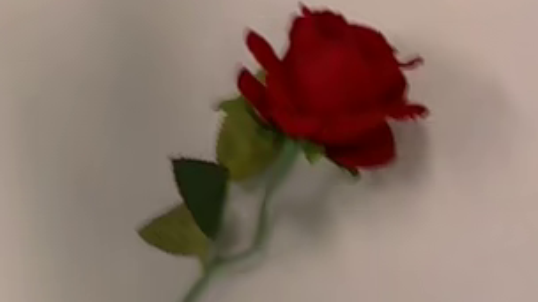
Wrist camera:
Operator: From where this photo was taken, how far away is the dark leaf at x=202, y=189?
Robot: I'd estimate 0.337m.
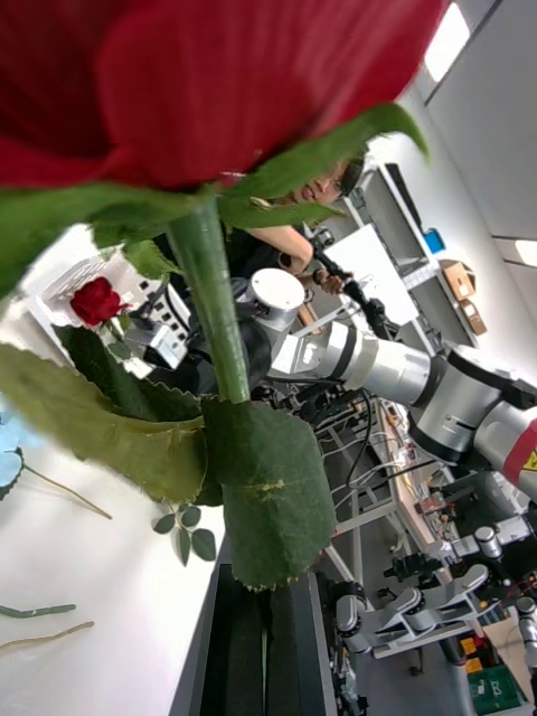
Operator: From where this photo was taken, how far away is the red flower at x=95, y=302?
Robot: I'd estimate 0.718m.
